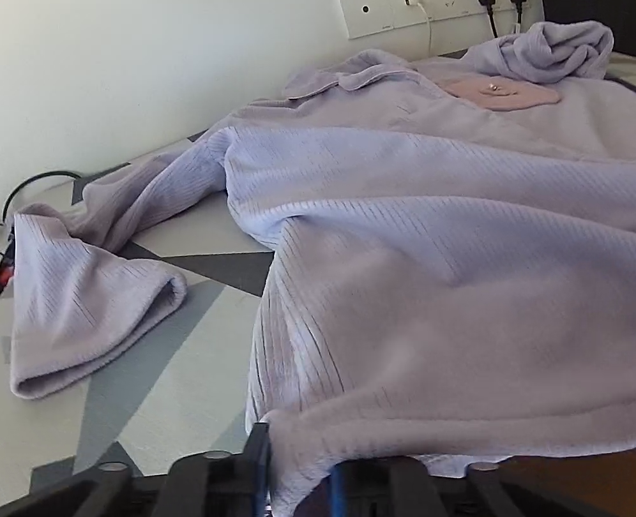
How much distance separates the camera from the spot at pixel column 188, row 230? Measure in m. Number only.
0.398
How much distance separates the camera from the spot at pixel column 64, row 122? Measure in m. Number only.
0.608
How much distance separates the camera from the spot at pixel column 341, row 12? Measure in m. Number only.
0.704
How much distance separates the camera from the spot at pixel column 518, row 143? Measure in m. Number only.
0.331
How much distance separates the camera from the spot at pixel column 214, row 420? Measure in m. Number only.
0.214
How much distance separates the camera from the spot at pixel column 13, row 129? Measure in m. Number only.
0.576
